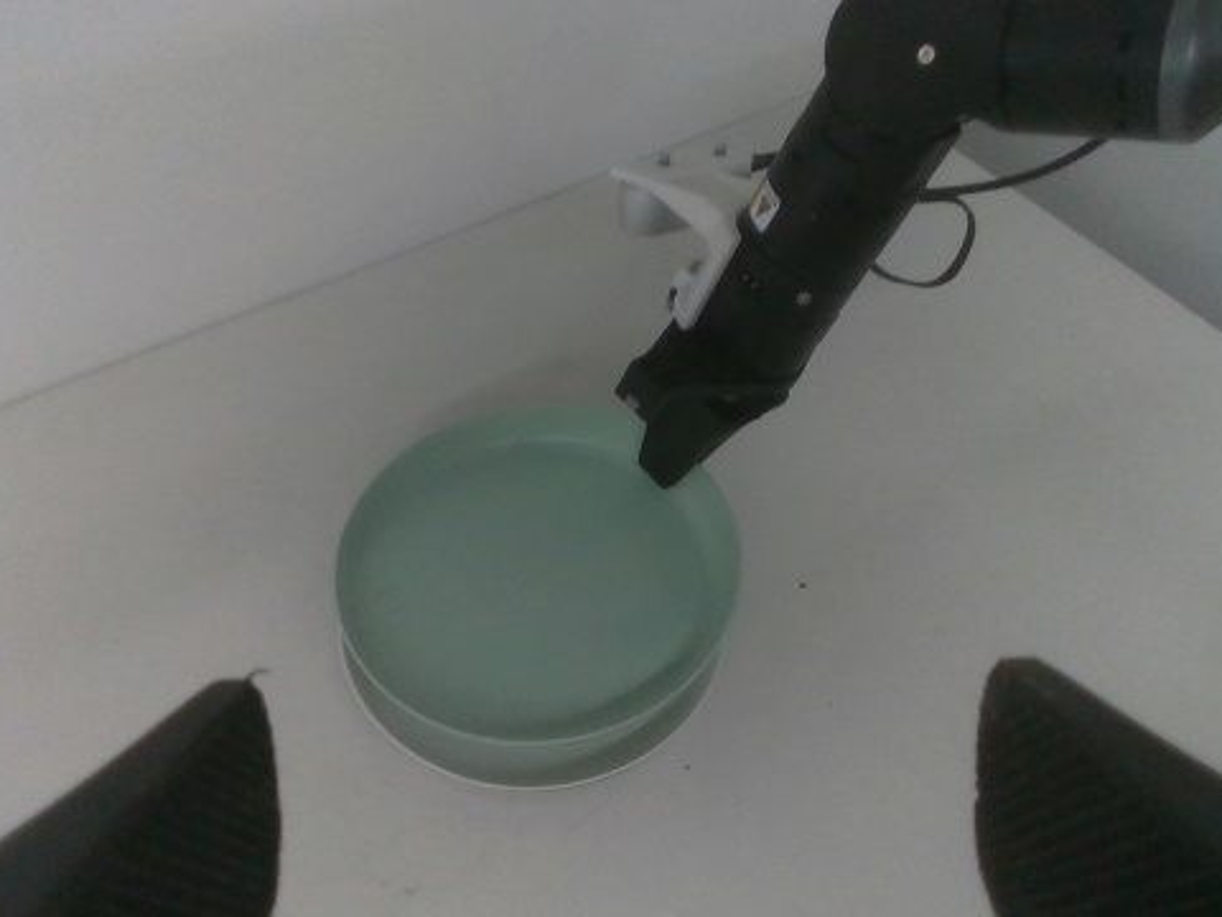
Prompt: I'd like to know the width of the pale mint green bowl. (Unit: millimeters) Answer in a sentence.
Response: My estimate is 190 mm.

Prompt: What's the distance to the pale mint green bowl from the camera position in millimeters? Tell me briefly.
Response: 584 mm or so.

